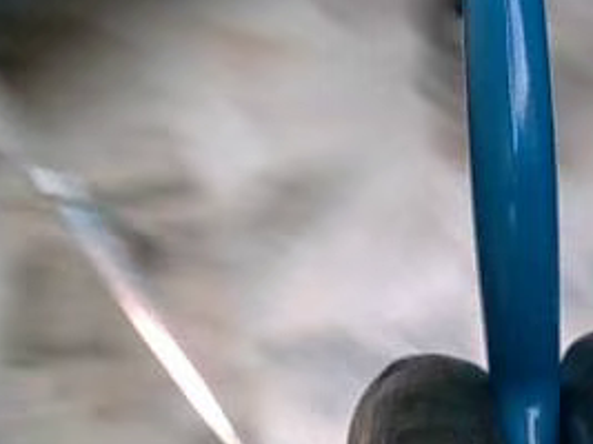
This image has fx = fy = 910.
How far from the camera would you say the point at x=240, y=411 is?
1.009 m
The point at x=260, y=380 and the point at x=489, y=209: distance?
0.961 m
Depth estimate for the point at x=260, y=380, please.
1.032 m
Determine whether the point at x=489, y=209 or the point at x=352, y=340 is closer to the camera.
the point at x=489, y=209
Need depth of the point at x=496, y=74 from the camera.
0.089 m
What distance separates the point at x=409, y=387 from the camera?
0.085 m
